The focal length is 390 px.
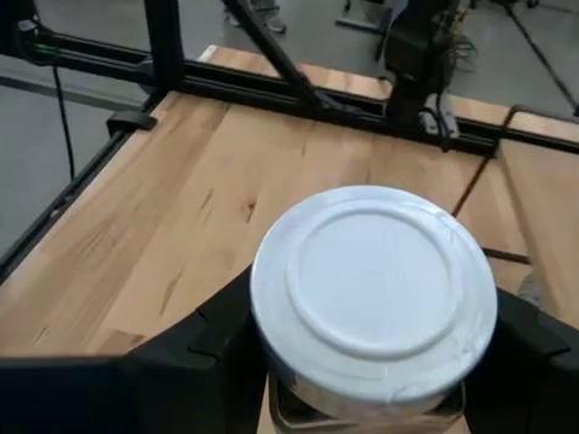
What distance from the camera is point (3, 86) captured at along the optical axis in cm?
186.2

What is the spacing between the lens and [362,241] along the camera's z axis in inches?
3.02

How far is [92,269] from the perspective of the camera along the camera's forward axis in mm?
378

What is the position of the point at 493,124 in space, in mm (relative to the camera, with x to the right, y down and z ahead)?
(334, -151, 610)

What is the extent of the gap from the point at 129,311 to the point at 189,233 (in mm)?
100

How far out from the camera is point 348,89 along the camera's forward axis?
0.67m

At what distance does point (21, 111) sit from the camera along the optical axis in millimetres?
1748

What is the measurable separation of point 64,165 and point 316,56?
61.02 inches

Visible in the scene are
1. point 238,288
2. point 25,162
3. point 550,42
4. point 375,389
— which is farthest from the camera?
point 550,42

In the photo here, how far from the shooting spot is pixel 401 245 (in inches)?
2.98

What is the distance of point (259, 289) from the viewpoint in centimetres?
7.5

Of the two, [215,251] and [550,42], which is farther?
[550,42]

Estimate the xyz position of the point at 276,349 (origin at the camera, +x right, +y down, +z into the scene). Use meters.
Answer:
(-0.002, 0.023, 0.068)

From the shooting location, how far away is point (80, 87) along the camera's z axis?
1.86m

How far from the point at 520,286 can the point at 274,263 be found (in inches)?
16.98

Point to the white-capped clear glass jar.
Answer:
(374, 289)

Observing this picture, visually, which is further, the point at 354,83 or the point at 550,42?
the point at 550,42
